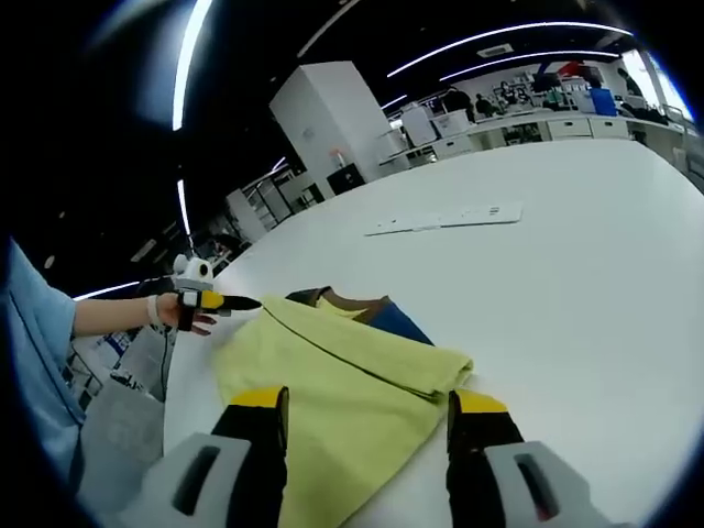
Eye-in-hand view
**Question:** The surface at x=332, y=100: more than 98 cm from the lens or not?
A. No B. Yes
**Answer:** B

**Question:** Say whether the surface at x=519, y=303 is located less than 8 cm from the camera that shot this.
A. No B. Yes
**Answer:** A

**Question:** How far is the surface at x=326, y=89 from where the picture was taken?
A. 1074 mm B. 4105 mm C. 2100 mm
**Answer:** C

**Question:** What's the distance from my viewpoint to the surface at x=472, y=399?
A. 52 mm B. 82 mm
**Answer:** B

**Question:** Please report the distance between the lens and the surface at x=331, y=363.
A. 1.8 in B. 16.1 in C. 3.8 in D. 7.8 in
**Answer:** D

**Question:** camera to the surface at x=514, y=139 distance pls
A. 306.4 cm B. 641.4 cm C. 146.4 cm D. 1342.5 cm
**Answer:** A

